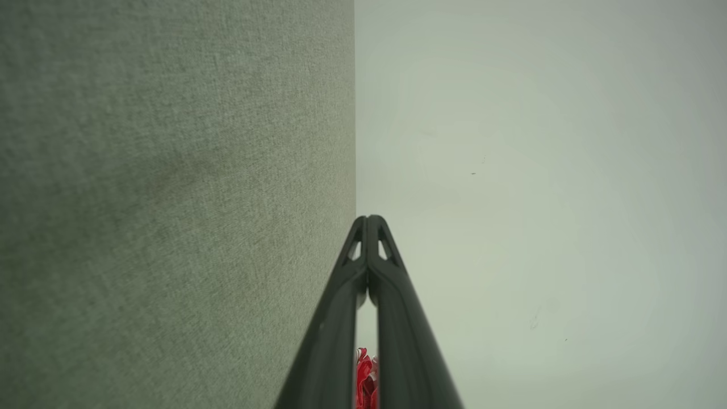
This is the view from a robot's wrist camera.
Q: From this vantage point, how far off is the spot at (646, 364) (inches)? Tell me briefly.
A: Roughly 19.7 inches from the viewpoint.
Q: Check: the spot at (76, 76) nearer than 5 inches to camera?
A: yes
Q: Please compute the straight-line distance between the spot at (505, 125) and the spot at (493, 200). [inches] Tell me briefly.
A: About 4.5 inches apart.
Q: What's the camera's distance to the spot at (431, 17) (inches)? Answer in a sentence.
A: I'd estimate 15.2 inches.
